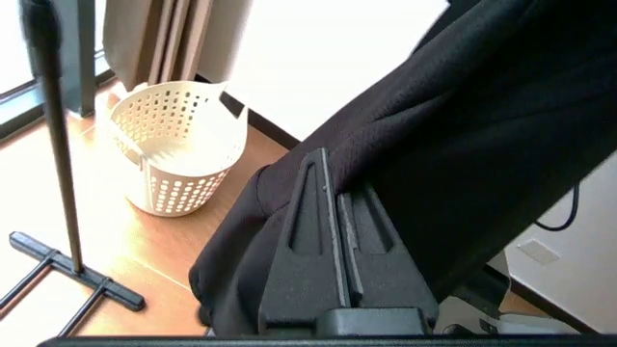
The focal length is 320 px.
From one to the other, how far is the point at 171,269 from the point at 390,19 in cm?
111.7

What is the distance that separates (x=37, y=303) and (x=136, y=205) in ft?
1.215

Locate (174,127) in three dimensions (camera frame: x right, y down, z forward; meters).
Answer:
(-0.472, -0.166, 1.123)

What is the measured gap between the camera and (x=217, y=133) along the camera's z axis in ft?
3.792

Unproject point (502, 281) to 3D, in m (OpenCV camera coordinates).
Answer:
(0.266, 0.147, 0.416)

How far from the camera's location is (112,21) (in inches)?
40.72

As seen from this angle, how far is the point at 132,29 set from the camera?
1.042 metres

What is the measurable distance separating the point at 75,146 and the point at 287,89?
82.8cm

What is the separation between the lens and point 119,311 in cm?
88.5

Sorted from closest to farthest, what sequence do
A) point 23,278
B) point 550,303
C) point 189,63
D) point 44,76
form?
point 44,76
point 23,278
point 189,63
point 550,303

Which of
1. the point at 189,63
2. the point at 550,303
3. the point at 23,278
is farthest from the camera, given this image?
the point at 550,303

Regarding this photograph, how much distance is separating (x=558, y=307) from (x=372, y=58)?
5.623 feet

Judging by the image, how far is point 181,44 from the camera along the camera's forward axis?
1.125 meters

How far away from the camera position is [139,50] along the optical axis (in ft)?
3.628

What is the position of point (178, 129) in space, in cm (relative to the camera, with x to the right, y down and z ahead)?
(-46.4, -16.1, 113.6)

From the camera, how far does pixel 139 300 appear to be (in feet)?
2.968

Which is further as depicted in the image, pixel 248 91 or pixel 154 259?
pixel 248 91

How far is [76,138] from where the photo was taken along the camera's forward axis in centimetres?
112.5

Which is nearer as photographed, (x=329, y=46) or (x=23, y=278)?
(x=23, y=278)

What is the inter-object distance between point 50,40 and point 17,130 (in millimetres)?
973

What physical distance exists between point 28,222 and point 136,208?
0.285 meters

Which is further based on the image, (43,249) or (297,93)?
(297,93)

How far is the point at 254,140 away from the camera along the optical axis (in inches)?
61.26
